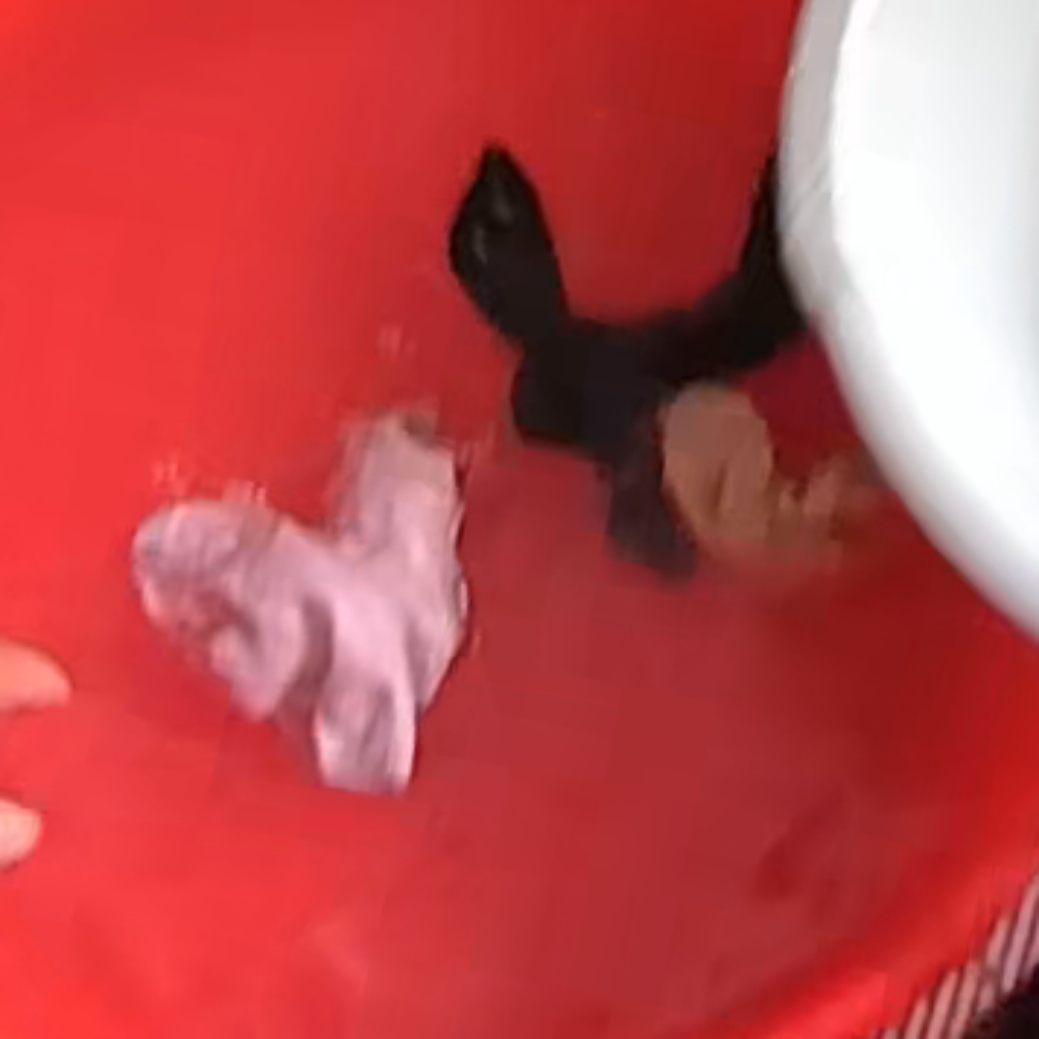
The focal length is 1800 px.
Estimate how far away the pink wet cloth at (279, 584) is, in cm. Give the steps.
Endpoints: (373, 420), (370, 796)
Physical span ≈ 13.8 cm
Span in pixels = sqrt((373 - 370)^2 + (796 - 420)^2) = 376 px
Depth = focal length * physical span / span in pixels = 1800 * 13.8 / 376 = 66.1 cm
